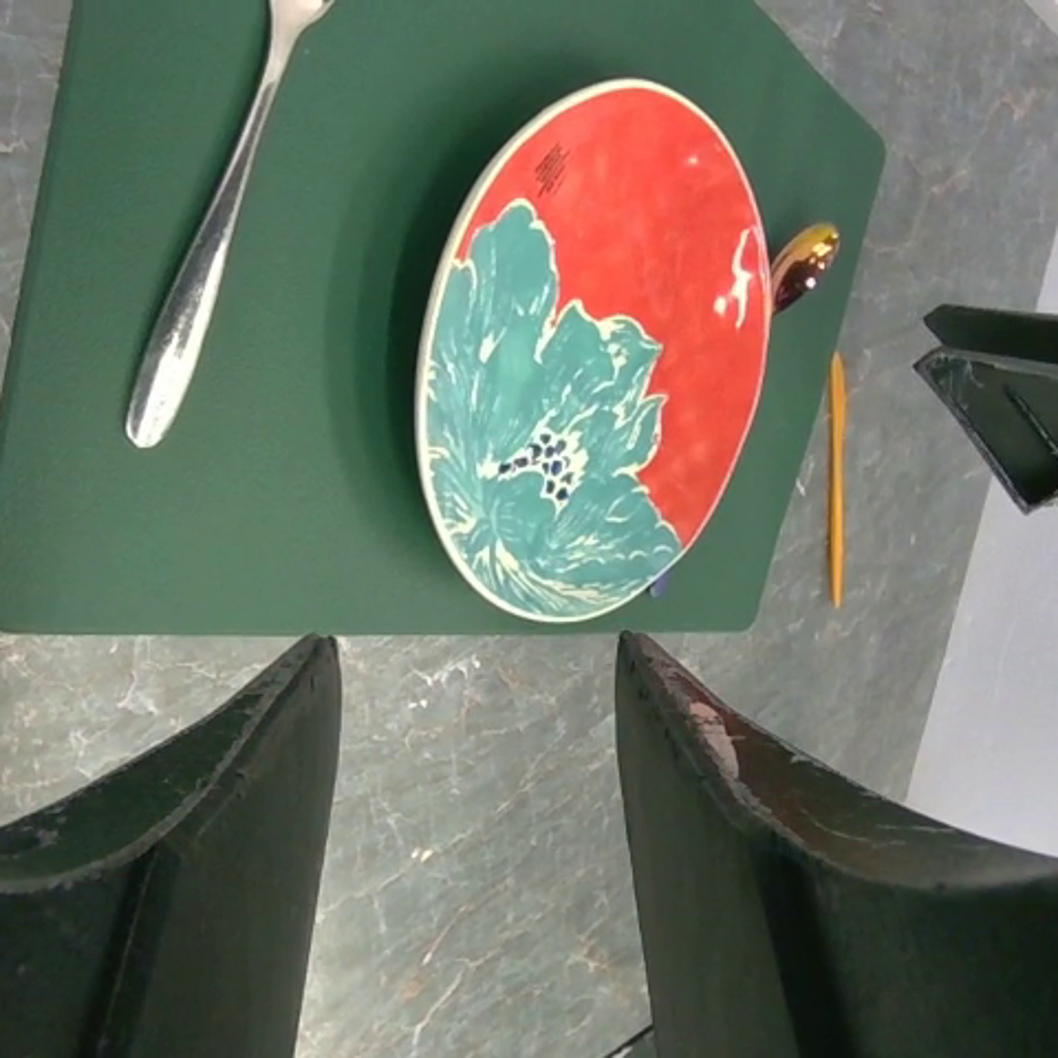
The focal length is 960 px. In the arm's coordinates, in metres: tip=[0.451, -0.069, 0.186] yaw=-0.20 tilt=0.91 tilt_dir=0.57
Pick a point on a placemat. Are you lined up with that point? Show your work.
Placemat: pixel (247, 530)
Going straight down, the gripper lands at: (65, 464)
Offset right in the image ≈ 0.057 m
Offset up in the image ≈ -0.032 m
Image right, in the arm's axes = (cos(yaw), sin(yaw)) = (cos(-0.20), sin(-0.20)) = (0.980, -0.199)
Image up, in the arm's axes = (-sin(yaw), cos(yaw)) = (0.199, 0.980)
Move = offset right · image right + offset up · image up = 0.057 · (0.980, -0.199) + (-0.032) · (0.199, 0.980) = (0.049, -0.043) m
Target = tip + move = (0.451, -0.069) + (0.049, -0.043) = (0.500, -0.112) m
Distance to move = √(0.049² + (-0.043)²) = 0.065 m
Lined up (within 0.02 m)? 0.065 ≥ 0.02, so no
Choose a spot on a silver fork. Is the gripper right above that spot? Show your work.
Silver fork: pixel (181, 320)
Going straight down, the gripper lands at: (65, 464)
Offset right in the image ≈ 0.038 m
Offset up in the image ≈ 0.038 m
Image right, in the arm's axes = (cos(yaw), sin(yaw)) = (cos(-0.20), sin(-0.20)) = (0.980, -0.199)
Image up, in the arm's axes = (-sin(yaw), cos(yaw)) = (0.199, 0.980)
Move = offset right · image right + offset up · image up = 0.038 · (0.980, -0.199) + 0.038 · (0.199, 0.980) = (0.045, 0.030) m
Target = tip + move = (0.451, -0.069) + (0.045, 0.030) = (0.496, -0.039) m
Distance to move = √(0.045² + 0.030²) = 0.054 m
Lined up (within 0.02 m)? 0.054 ≥ 0.02, so no
